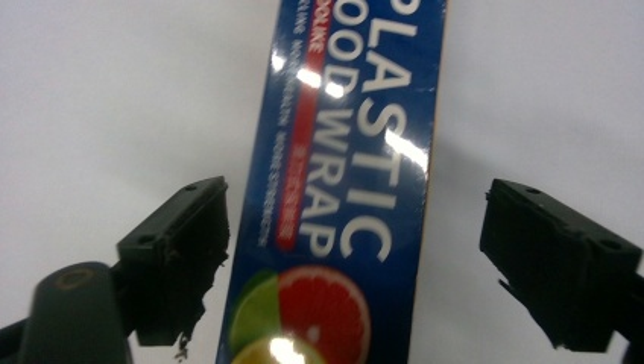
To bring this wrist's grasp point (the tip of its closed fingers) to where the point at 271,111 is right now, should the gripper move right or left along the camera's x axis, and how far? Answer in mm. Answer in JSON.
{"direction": "left", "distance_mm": 23}

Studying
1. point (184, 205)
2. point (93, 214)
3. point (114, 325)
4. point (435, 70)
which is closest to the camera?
point (114, 325)

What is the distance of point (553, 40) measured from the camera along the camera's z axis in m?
0.162

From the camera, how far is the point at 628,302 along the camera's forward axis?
0.210 feet

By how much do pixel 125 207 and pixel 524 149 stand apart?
0.183 metres

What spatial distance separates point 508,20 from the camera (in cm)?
16.1

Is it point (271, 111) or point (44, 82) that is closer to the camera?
point (271, 111)

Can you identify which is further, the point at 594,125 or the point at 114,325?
the point at 594,125

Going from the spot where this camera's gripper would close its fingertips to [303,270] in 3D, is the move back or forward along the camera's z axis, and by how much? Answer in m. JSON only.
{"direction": "back", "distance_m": 0.022}

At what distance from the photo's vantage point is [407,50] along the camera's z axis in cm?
10.0

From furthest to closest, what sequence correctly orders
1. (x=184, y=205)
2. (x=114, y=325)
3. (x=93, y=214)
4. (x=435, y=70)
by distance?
(x=93, y=214)
(x=435, y=70)
(x=184, y=205)
(x=114, y=325)

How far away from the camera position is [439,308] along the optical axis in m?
0.145

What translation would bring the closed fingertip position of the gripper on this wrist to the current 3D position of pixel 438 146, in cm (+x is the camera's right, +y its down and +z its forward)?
(4.5, -2.3, 4.0)

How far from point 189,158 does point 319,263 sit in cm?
8.6

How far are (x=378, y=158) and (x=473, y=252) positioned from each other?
0.085 metres

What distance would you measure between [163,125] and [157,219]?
0.290 feet

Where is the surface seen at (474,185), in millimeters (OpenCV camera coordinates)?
(71, 2, 152)

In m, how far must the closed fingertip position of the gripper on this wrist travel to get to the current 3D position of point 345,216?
0.020

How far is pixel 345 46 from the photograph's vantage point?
9.9 centimetres

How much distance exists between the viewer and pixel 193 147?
0.478 ft

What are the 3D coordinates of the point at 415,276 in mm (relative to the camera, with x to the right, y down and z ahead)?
(26, 26, 91)

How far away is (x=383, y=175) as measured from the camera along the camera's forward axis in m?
0.094

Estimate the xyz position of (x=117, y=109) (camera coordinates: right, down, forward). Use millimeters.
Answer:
(-90, -32, 145)

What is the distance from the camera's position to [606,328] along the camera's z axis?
0.066 meters

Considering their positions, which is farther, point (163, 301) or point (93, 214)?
point (93, 214)

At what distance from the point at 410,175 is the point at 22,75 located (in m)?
0.170

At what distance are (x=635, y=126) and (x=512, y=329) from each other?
4.57 inches
